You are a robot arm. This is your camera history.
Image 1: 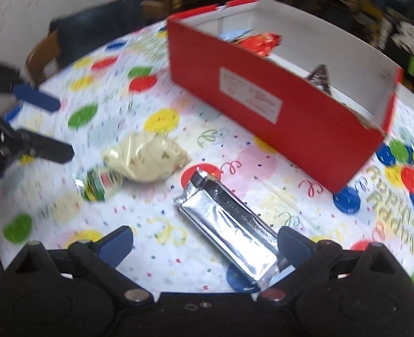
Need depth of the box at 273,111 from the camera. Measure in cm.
22.8

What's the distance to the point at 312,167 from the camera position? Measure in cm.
23.6

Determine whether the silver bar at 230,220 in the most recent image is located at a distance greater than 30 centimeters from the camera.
No

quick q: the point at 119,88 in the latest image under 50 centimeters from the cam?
Yes

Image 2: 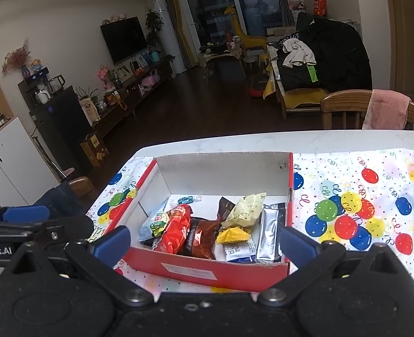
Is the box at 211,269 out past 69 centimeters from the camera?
No

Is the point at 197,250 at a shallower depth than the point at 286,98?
Yes

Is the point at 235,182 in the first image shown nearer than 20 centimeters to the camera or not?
No

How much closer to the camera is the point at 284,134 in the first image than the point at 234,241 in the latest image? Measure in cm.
11.2

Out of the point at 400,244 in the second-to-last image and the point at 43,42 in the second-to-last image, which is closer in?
point at 400,244 in the second-to-last image

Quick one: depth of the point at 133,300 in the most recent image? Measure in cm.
5.2

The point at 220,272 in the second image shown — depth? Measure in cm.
28.1

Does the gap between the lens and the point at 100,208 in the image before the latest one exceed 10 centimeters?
Yes

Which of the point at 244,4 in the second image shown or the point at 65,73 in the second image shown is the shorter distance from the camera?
point at 65,73 in the second image shown

